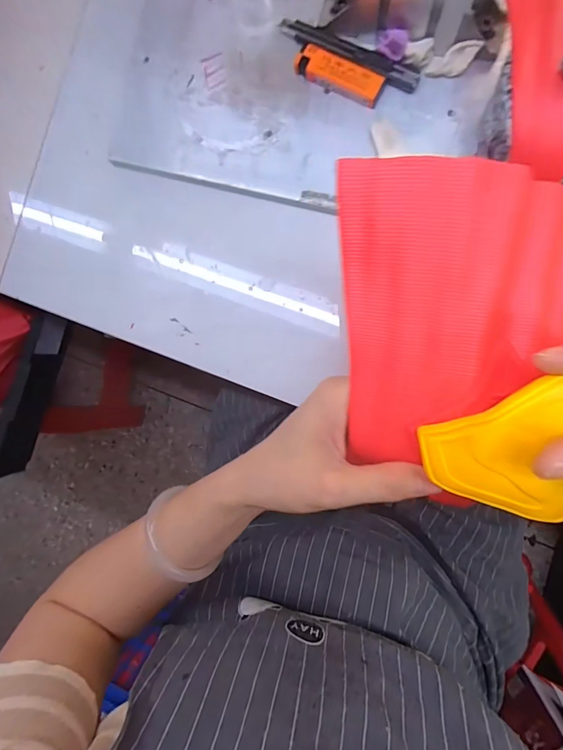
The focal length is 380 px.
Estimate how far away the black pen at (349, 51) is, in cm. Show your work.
Opposite edges: (280, 22), (418, 83)
Actual span across the line of sight ≈ 13.2 cm
Span in the image = sqrt((418 - 280)^2 + (83 - 22)^2) = 151 px
Depth = focal length * actual span / span in the image = 380 * 13.2 / 151 = 33.2 cm
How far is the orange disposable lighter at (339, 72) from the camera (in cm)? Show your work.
Opposite edges: (296, 56), (380, 93)
Actual span across the line of sight ≈ 8.1 cm
Span in the image = sqrt((380 - 296)^2 + (93 - 56)^2) = 92 px
Depth = focal length * actual span / span in the image = 380 * 8.1 / 92 = 33.5 cm
